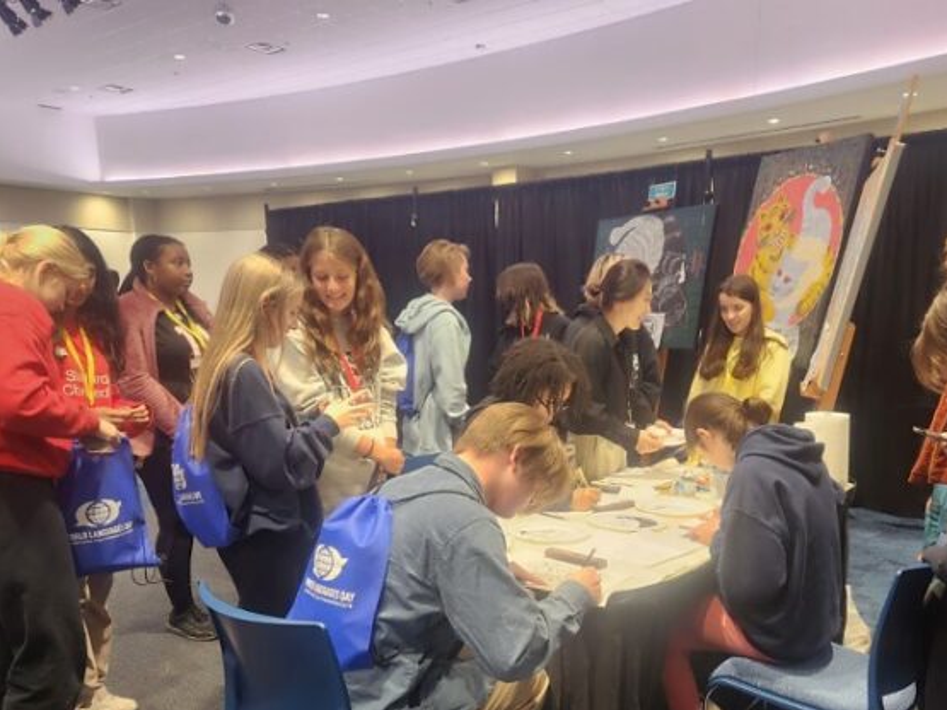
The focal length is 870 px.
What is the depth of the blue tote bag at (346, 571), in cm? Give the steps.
Edge pixels: (376, 492), (342, 670)
True size ≈ 32.8 cm
Size in the image = √((376 − 342)² + (670 − 492)²) = 181 px
Distance = focal length × true size / size in the image = 870 × 32.8 / 181 = 157.7 cm
